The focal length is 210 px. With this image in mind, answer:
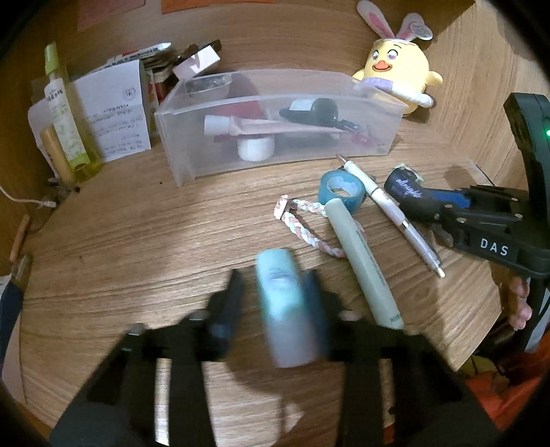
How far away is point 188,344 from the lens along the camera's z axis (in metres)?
0.061

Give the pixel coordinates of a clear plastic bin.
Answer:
(192, 113)

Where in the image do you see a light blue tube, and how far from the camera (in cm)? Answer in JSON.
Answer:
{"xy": [285, 306], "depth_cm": 10.0}

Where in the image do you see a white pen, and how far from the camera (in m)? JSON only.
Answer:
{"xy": [392, 210], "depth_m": 0.152}

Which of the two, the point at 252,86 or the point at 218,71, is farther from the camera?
the point at 218,71

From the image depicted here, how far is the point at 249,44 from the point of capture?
0.958 ft

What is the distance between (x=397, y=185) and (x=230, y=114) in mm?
161

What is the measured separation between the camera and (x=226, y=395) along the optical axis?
3.32 inches

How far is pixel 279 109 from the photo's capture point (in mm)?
162

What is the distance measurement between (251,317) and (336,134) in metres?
0.185

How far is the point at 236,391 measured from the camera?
8.6 cm

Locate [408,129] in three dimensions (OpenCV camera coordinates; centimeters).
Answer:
(25.3, -17.6, 31.3)

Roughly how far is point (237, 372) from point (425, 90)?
1.764 ft

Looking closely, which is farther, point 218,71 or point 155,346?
point 218,71

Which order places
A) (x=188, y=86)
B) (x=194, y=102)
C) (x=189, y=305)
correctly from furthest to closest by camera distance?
1. (x=194, y=102)
2. (x=188, y=86)
3. (x=189, y=305)

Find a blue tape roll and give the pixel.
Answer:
(340, 189)

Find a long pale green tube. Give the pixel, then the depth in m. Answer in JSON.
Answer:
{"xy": [361, 258], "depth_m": 0.122}

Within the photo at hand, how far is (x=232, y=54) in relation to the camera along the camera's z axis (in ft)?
0.983

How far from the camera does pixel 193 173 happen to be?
0.191 meters

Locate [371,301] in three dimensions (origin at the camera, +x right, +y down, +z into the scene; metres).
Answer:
(0.057, 0.046, 0.110)

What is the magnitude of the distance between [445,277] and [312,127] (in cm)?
18.0

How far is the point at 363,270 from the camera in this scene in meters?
0.118

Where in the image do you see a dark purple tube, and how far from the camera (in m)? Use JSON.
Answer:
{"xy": [402, 186], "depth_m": 0.167}
